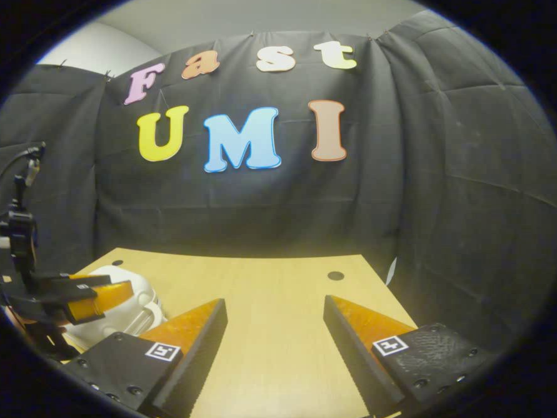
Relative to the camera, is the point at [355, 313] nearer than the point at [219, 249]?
yes

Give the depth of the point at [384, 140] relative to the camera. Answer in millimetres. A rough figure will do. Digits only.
668

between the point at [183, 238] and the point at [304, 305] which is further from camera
point at [183, 238]

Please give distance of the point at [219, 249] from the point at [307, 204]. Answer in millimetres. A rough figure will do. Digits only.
435

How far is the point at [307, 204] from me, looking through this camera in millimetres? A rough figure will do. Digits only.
773

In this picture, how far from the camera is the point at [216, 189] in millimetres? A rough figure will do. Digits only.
785

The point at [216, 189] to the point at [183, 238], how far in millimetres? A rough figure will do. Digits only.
307

